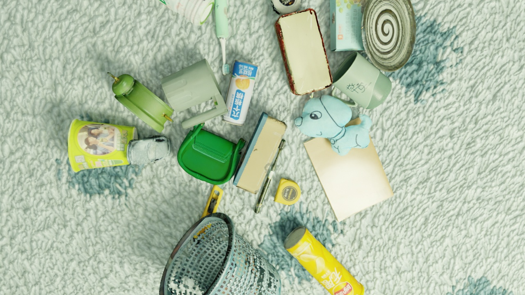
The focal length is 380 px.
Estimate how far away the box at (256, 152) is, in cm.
82.1
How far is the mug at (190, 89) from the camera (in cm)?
78.9
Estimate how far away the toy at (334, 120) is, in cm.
83.3
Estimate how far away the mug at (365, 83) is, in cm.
81.7
